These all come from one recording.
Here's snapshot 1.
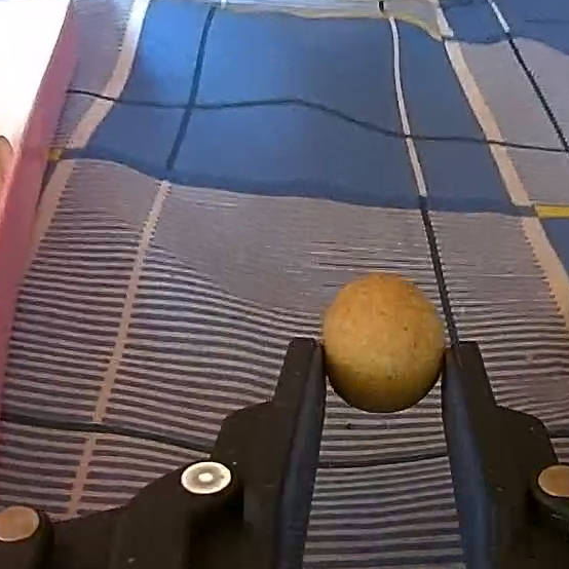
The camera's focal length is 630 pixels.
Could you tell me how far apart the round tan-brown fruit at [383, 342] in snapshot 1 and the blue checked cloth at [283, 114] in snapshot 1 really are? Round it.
Approx. 7 inches
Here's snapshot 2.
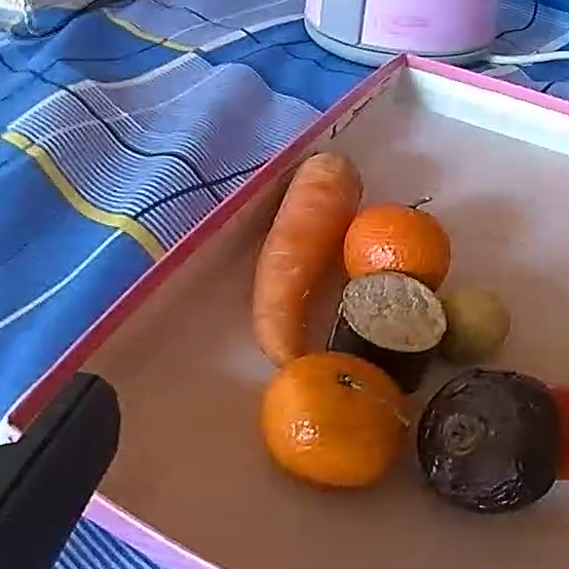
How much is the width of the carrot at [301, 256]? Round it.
Approx. 1 inch
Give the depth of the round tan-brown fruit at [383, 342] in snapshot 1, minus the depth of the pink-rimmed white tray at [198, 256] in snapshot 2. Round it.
-4 inches
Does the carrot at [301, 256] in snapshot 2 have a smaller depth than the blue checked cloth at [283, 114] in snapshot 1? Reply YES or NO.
YES
